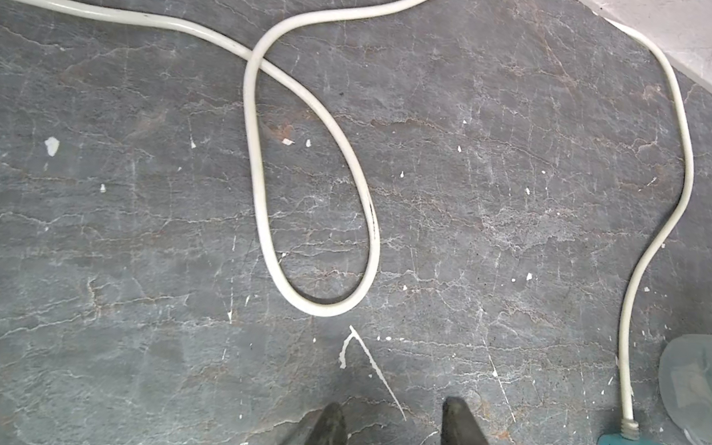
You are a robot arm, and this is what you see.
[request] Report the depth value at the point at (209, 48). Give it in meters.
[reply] The camera is 0.270m from the point at (209, 48).
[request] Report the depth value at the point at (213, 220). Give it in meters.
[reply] The camera is 0.251m from the point at (213, 220).
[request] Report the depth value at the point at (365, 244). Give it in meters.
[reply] The camera is 0.274m from the point at (365, 244).
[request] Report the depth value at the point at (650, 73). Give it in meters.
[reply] The camera is 0.394m from the point at (650, 73).
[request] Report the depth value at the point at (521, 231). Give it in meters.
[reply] The camera is 0.310m from the point at (521, 231).
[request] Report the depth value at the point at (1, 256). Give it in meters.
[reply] The camera is 0.222m from the point at (1, 256).
